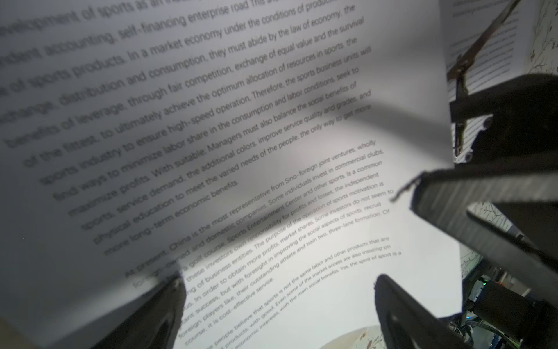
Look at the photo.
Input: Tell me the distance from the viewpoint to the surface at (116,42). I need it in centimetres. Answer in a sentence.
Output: Relative to the camera, the surface at (116,42) sits at a depth of 6.4 centimetres.
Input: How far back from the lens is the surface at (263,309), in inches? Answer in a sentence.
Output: In this image, the depth of the surface at (263,309) is roughly 4.8 inches.
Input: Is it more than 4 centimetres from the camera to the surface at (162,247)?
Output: Yes.
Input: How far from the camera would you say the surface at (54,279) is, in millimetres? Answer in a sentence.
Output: The surface at (54,279) appears at a camera distance of 72 millimetres.
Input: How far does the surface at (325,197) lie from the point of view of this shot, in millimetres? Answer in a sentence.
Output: The range from the camera to the surface at (325,197) is 120 millimetres.
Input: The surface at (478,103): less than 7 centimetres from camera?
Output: No.
